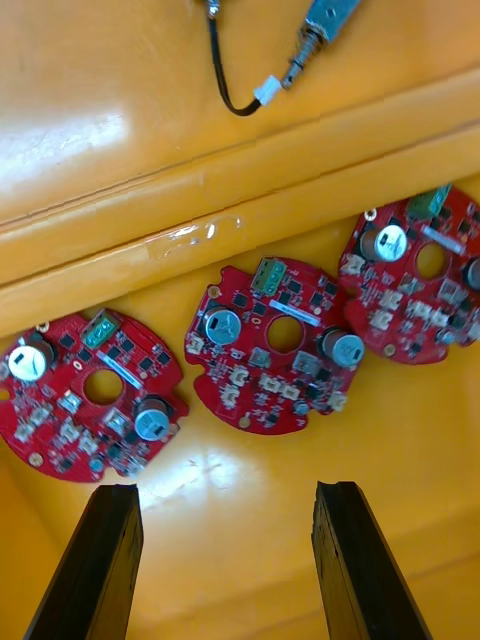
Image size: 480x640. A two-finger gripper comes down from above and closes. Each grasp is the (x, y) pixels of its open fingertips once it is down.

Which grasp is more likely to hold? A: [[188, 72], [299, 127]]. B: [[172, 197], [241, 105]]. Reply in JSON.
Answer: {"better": "A", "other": "finger_hits_object"}

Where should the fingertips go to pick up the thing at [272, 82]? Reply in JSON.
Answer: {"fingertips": [[195, 66], [286, 147]]}

